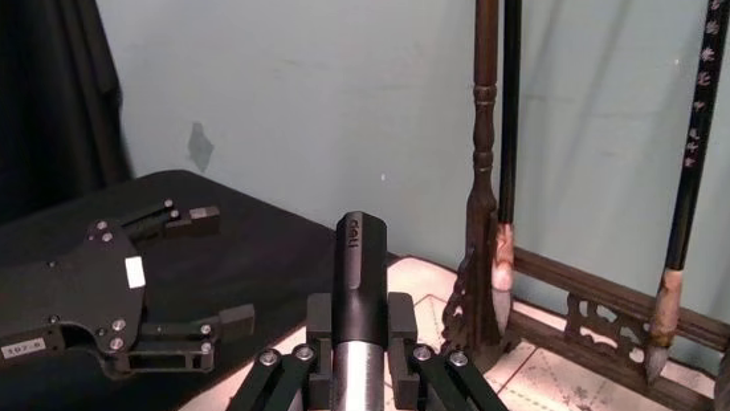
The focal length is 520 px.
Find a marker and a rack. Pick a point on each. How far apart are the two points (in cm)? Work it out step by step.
Marker: at (359, 316), depth ≈ 15.6 cm
Rack: at (486, 117), depth ≈ 29.6 cm
Gap across the image ≈ 10.4 cm
Depth gap = 29.6 - 15.6 = 14.0 cm
Total distance = √(gap across the image² + depth gap²) = √(10.4² + 14.0²) = 17.4 cm
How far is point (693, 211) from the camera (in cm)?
22.6
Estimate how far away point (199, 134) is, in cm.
74.8
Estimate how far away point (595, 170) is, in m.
0.369
